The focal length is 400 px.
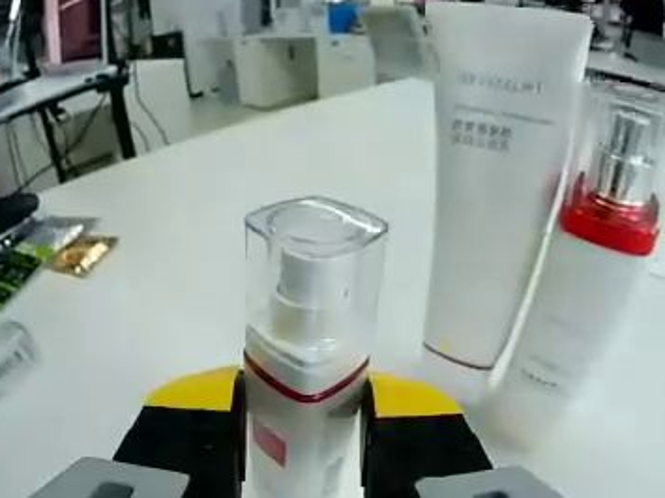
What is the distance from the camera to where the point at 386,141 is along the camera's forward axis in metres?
0.550

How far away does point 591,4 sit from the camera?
3058mm

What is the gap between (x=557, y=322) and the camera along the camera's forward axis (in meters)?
0.126

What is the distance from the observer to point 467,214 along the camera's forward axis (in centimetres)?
14.2

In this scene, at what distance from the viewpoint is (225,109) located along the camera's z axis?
11.168ft

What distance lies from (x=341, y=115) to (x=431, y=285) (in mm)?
558

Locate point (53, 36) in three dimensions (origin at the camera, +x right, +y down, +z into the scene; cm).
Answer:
(-62.3, -45.6, 62.5)

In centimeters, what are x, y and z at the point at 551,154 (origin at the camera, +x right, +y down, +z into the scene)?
(7.5, -2.9, 11.7)

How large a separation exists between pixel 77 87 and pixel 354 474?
2.196ft

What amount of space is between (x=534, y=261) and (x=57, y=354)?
11.21 inches

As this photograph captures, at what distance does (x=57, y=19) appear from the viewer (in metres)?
0.590

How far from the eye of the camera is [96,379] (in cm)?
20.7

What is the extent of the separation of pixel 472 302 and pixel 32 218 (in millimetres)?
476

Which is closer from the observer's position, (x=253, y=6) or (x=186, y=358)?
(x=186, y=358)

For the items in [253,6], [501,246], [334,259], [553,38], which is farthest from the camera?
[253,6]

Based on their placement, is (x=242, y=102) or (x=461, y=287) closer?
(x=461, y=287)

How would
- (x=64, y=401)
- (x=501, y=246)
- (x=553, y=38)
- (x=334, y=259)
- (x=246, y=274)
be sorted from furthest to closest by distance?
(x=246, y=274), (x=64, y=401), (x=501, y=246), (x=553, y=38), (x=334, y=259)

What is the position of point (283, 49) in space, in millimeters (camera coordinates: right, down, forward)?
(-423, -1792, 3231)

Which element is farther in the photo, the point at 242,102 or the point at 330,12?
the point at 242,102

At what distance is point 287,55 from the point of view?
327.2 centimetres

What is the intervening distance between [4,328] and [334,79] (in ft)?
9.023

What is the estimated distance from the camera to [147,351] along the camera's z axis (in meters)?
0.231

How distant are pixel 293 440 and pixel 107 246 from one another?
12.19 inches
